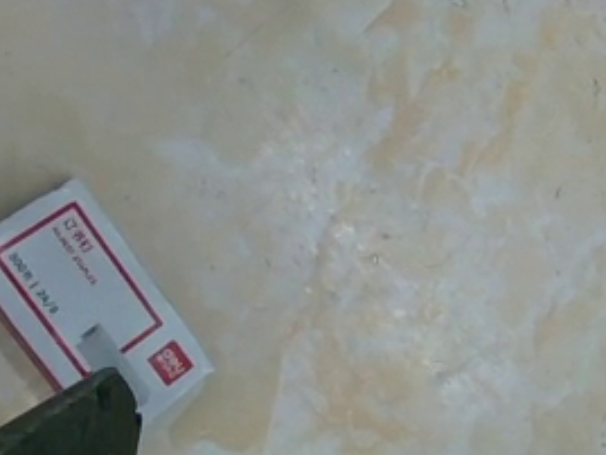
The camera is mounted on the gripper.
Relative to the camera, pixel x=505, y=14 sits at a depth of 333 mm.
From the lens, pixel x=510, y=453 is about 310 mm away.
From the look of it, pixel x=21, y=352 is 253 mm from the camera.
Of the two, pixel x=541, y=417 and pixel x=194, y=361, the one nearest the camera is pixel x=194, y=361.
Pixel x=185, y=127 lies at roughly 280 mm from the camera.
